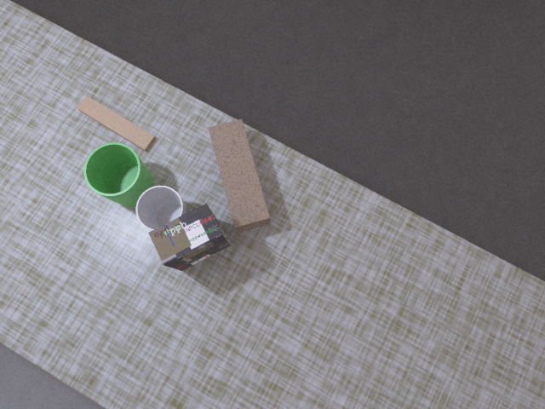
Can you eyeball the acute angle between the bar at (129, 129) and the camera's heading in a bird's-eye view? Approximately 60 deg
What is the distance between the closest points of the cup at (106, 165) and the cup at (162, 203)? Approximately 0.014 m
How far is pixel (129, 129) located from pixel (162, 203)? Approximately 0.145 m
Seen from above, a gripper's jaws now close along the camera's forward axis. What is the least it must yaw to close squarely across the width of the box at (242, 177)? Approximately 74 deg
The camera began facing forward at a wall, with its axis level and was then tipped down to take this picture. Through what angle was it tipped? Approximately 77 deg
